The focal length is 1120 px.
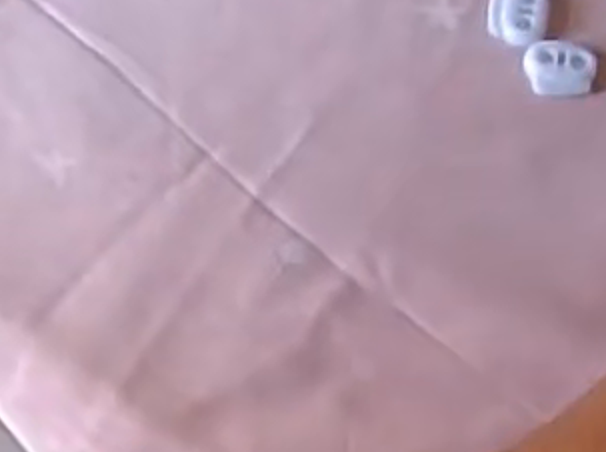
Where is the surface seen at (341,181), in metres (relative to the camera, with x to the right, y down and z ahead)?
(0.011, -0.014, 0.338)

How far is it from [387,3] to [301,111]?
0.167 feet

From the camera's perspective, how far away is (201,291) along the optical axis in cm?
32.5

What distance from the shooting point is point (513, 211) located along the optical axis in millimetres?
332

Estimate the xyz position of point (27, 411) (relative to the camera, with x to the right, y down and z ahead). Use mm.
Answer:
(-78, 52, 318)

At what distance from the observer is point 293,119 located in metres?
0.347

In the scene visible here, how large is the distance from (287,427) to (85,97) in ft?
0.403

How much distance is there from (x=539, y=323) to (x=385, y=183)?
0.061 m

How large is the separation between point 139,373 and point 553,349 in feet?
0.378

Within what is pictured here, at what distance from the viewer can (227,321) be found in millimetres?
321

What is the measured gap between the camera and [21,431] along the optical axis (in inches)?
12.63

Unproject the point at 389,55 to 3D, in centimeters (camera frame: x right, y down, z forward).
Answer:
(2.7, -5.5, 35.7)

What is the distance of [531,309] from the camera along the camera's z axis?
0.320 m

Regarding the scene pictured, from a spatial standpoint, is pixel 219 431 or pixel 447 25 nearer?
pixel 219 431

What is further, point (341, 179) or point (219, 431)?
point (341, 179)

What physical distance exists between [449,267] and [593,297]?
0.041 m

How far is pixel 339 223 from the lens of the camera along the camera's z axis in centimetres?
33.2

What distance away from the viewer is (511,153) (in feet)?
1.116

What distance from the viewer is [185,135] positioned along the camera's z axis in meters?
0.346

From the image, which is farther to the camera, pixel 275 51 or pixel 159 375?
pixel 275 51

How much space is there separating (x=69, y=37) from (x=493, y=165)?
0.141m
